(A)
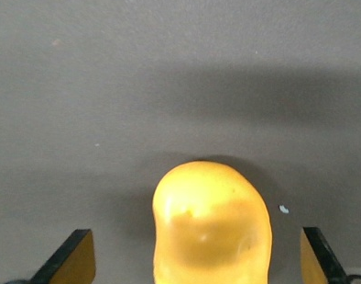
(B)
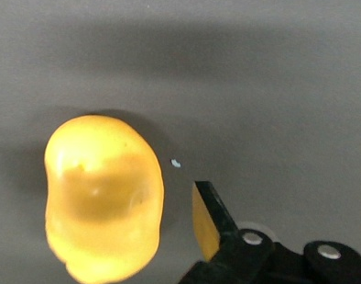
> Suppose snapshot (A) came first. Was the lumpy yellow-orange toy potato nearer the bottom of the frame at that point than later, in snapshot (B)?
yes
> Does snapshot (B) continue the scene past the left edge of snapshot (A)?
no
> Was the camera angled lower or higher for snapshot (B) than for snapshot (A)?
lower
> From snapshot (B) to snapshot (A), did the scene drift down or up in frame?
down
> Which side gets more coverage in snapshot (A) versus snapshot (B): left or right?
left
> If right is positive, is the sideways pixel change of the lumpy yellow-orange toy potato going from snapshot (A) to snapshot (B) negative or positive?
negative
